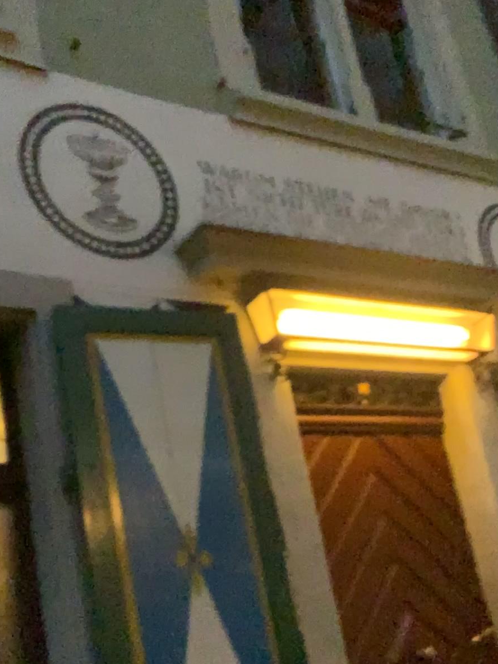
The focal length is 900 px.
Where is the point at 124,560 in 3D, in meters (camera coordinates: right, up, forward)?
(-0.41, -0.75, 2.93)

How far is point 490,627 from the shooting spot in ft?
13.5

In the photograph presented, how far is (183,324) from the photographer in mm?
3463

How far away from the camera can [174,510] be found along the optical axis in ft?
10.3

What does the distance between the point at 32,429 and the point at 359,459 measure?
158cm

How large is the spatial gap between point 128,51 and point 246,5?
1.10 meters

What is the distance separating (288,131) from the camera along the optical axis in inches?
175

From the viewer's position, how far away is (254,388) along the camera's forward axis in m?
3.59

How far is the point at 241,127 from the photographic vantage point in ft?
14.0

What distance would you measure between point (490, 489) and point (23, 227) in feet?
8.13

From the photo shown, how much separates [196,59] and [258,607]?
8.23ft

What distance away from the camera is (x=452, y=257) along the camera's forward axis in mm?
4641

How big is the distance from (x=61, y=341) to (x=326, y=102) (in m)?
2.36

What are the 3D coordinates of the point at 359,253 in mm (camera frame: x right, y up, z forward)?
(511, 359, 4177)

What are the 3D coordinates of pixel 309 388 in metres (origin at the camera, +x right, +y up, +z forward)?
(0.27, -0.25, 4.02)

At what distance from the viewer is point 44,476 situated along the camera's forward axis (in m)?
3.12

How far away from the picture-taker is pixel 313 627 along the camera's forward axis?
3.31m
